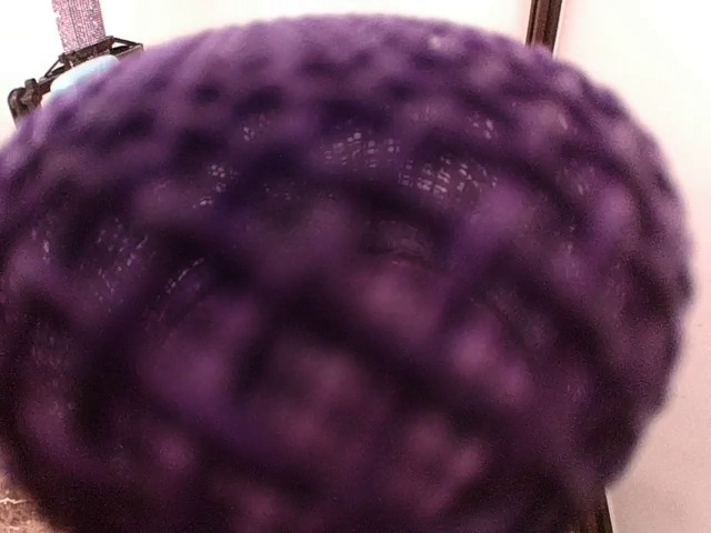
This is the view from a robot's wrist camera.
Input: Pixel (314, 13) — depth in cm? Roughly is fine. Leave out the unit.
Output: 39
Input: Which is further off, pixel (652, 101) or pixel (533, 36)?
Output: pixel (533, 36)
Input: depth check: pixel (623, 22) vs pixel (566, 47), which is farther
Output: pixel (566, 47)
